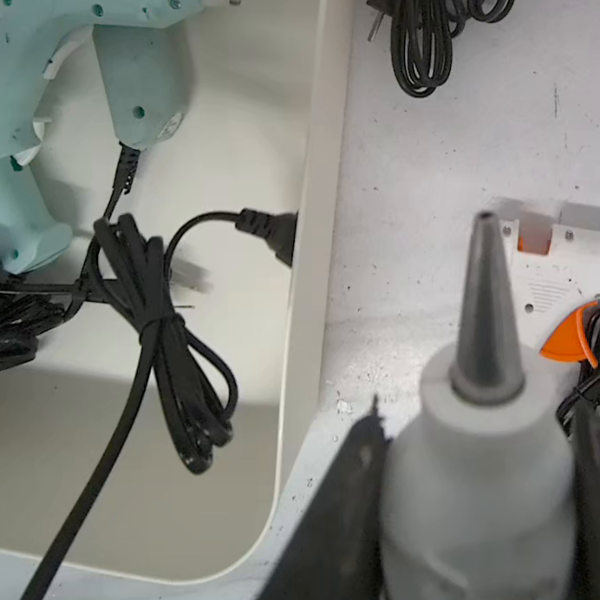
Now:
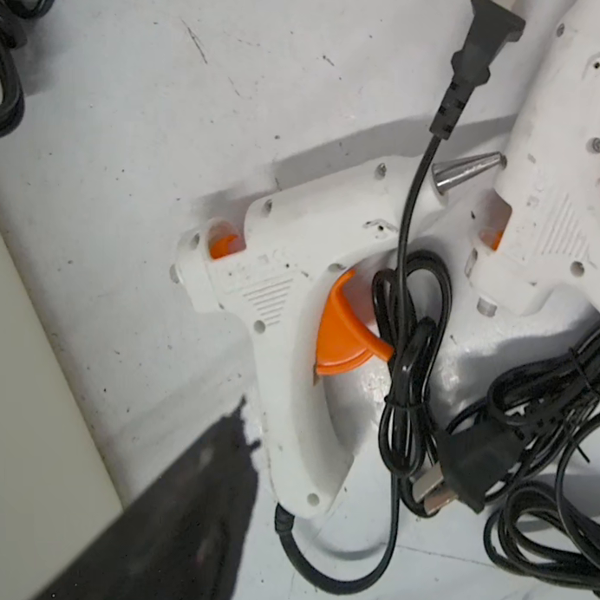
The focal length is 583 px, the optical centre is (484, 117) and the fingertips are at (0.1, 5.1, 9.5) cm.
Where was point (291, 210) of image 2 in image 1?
[589, 246]
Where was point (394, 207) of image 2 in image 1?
out of view
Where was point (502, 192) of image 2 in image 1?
out of view
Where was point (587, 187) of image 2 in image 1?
out of view
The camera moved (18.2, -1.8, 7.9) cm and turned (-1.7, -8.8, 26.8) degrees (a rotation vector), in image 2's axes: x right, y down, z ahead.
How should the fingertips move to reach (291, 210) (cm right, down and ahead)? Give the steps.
Match in image 1: (589, 246)
Lens distortion: small
With the camera's turn undone = (589, 246) rotated by (1.7, 8.8, -26.8) degrees = (727, 149)
Shift in x = 727 − 291 = 436 px
Pixels from centre = 727 − 484 = 243 px
Depth = (focal length × move right − pixels from centre × move ahead) / shift = (583 × 18.2 − 243 × 7.9) / 436 = (10610.6 − 1919.7) / 436 = 8690.9 / 436 = 19.9 cm
Right of the camera ≈ -6.6 cm
Down from the camera ≈ 2.9 cm
Offset = (right, down, depth) − fingertips = (-6.6, 2.9, 19.9) − (0.1, 5.1, 9.5) = (-6.7, -2.2, 10.4) cm
Between the fingers? no
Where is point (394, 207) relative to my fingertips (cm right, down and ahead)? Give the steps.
Match in image 1: out of view, so can't triangulate
Depth by eye ≈ 19.5 cm
Right of the camera ≈ -3.0 cm
Down from the camera ≈ 2.8 cm
Offset = (right, down, depth) − fingertips = (-3.0, 2.8, 19.5) − (0.1, 5.1, 9.5) = (-3.1, -2.3, 10.0) cm
Between the fingers? no
